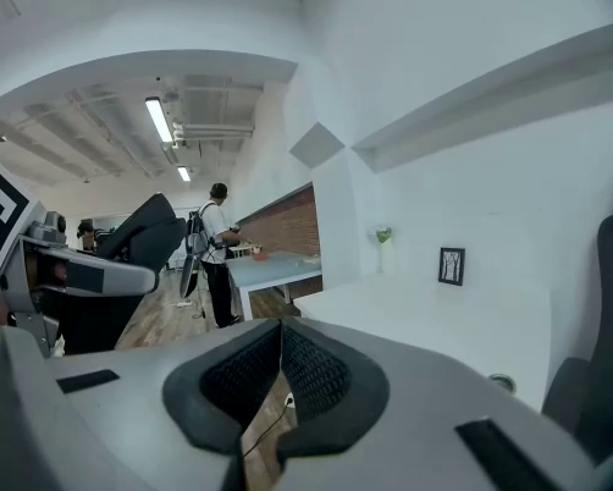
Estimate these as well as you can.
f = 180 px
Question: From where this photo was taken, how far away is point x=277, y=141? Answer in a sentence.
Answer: Point x=277, y=141 appears at a camera distance of 189.1 cm.

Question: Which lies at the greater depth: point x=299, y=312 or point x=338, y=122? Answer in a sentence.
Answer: Of the pair point x=299, y=312 and point x=338, y=122, the one farther out is point x=299, y=312.

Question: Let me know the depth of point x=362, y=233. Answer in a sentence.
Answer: The photo places point x=362, y=233 at a depth of 97.6 cm.

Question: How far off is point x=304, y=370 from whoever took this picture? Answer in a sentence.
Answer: In camera coordinates, point x=304, y=370 has a depth of 8.8 cm.

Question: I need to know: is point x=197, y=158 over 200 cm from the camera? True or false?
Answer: True.

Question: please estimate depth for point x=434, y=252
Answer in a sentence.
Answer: The z-distance from the camera to point x=434, y=252 is 79.1 cm.

